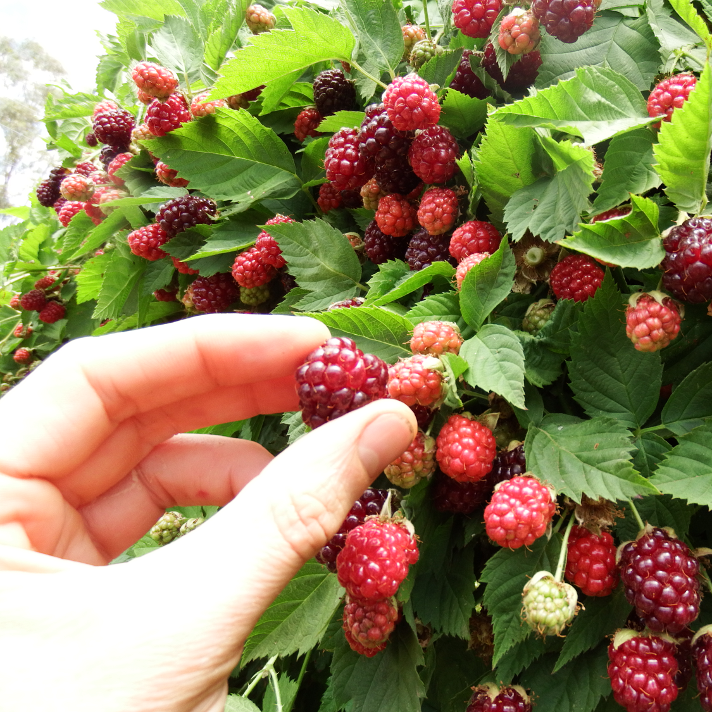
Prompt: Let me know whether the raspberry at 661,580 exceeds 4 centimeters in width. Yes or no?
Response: No.

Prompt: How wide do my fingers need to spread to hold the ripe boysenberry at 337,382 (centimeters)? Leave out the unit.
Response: 2.6

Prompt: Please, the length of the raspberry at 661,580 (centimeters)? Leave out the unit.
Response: 2.9

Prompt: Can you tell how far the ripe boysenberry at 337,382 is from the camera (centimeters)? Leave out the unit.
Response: 20.5

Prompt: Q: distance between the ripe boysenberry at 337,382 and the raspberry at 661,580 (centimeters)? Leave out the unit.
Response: 10.1

